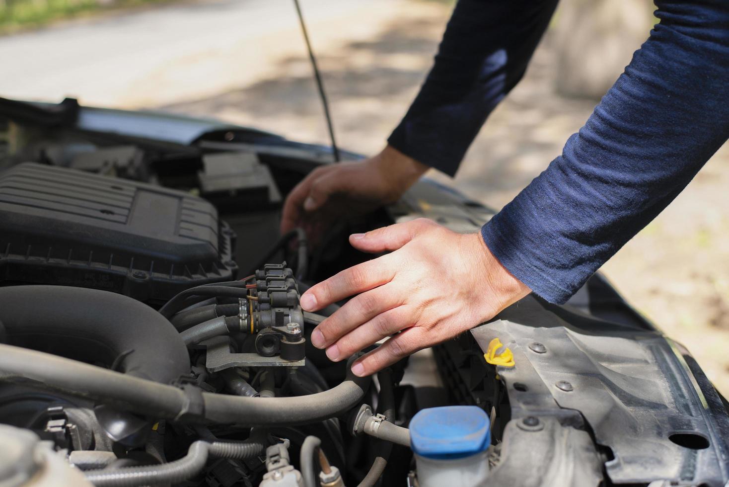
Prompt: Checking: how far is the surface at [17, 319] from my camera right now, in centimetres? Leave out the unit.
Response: 89.6

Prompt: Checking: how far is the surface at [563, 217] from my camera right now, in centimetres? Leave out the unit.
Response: 96.4

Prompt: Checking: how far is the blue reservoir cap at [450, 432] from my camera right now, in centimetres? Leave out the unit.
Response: 83.9

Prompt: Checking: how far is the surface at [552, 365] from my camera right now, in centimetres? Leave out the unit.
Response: 96.9

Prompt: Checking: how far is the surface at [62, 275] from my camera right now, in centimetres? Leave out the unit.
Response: 101.5

